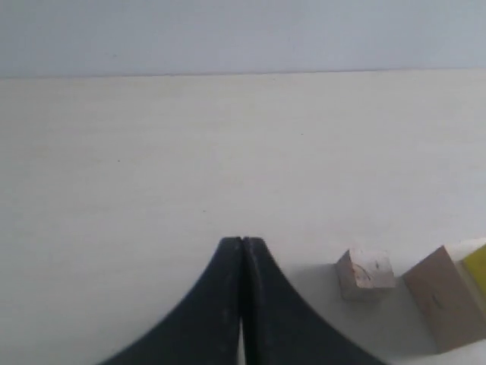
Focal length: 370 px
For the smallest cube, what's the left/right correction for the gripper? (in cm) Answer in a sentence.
Lining my fingers up with the smallest cube takes a sideways move of 11.7 cm to the right.
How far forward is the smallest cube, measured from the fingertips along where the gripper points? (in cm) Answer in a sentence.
The along-axis distance from the fingertips to the smallest cube works out to 20.0 cm.
